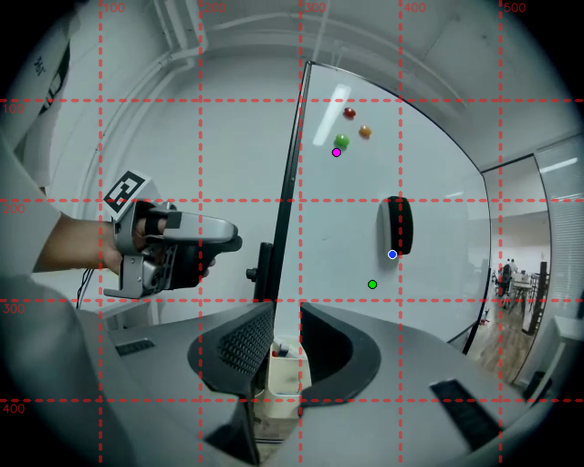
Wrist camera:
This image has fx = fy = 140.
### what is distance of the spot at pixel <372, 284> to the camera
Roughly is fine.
It's roughly 25 centimeters from the lens.

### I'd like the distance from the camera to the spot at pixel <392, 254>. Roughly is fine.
I'd say 25 centimeters.

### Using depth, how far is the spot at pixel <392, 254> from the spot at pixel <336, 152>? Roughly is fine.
I'd say 24 centimeters.

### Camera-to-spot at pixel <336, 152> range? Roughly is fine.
Approximately 25 centimeters.

